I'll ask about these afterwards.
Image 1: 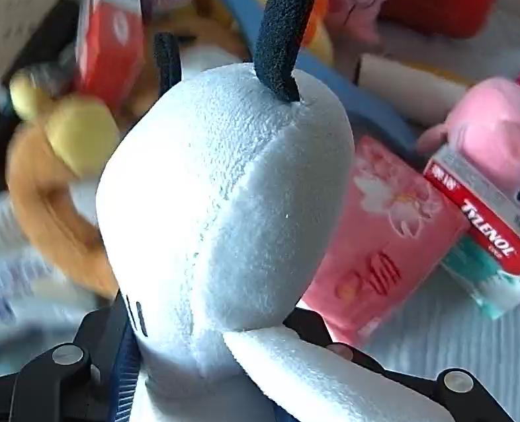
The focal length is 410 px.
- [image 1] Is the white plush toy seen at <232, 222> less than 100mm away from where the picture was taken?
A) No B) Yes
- B)
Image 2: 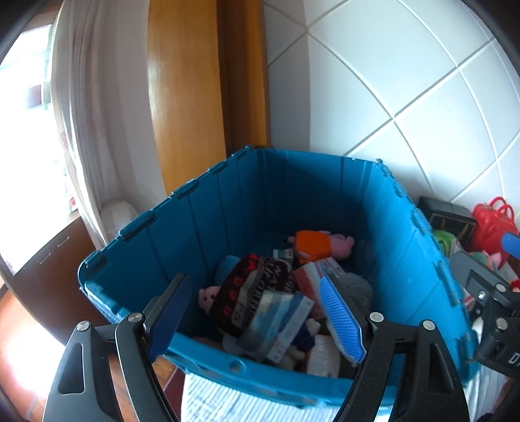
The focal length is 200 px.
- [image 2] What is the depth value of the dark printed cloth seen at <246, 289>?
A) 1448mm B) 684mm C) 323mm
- C)
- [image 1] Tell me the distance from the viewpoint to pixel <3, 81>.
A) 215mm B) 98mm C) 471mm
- A)
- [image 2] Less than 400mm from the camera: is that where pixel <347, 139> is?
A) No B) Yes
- A)
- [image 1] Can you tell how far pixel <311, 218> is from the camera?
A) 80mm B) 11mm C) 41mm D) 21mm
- A)
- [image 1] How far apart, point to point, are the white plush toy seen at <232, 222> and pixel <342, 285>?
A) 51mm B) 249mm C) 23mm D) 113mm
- D)
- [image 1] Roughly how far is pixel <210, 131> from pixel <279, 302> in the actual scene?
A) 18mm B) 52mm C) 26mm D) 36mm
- D)
